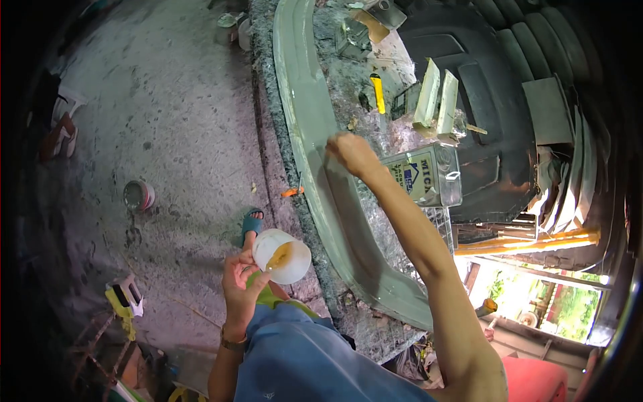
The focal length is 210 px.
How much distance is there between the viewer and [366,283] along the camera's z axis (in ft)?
1.870

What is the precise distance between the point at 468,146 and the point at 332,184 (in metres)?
1.268

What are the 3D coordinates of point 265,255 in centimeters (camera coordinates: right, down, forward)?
(-10.1, 8.1, 31.1)

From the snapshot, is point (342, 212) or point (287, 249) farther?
point (342, 212)

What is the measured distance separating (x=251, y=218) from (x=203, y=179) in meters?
0.408

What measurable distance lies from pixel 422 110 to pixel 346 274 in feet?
1.746

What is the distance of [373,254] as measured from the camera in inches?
22.27

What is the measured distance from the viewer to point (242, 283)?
0.342 meters

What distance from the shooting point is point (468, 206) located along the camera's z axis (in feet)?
4.190

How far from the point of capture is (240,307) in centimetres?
28.7

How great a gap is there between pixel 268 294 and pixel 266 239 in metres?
0.462

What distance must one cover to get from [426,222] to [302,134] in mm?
382

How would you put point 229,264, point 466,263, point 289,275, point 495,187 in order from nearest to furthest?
point 229,264, point 289,275, point 495,187, point 466,263

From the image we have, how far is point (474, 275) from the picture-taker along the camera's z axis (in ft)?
7.133

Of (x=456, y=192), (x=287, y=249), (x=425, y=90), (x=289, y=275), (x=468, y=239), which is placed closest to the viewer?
(x=289, y=275)

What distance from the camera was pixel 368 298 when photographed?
0.556 metres

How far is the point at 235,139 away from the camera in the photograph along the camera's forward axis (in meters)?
1.173

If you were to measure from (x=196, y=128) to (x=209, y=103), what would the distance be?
19.6cm

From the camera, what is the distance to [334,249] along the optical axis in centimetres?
55.7

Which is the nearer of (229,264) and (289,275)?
(229,264)

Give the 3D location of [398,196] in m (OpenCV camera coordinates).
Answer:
(0.124, -0.016, 0.351)

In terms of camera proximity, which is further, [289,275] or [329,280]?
[329,280]

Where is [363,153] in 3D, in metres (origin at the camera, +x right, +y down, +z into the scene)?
(0.068, -0.098, 0.379)
